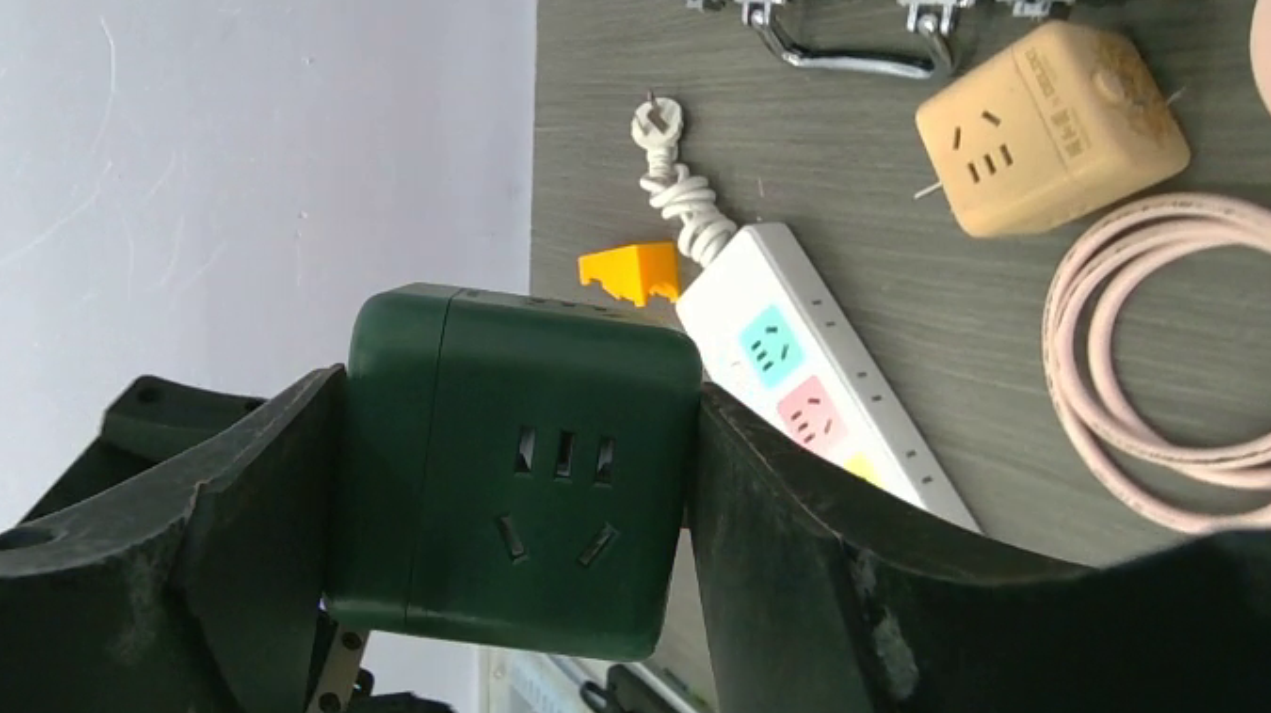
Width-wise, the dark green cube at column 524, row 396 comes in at 5.4 centimetres.
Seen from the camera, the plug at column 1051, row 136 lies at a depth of 26.6 centimetres.
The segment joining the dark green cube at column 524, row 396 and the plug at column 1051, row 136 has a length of 23.1 centimetres.
